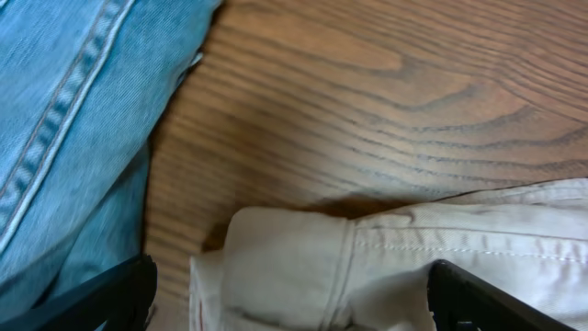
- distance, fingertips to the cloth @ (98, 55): 111 mm.
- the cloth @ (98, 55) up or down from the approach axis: Up.
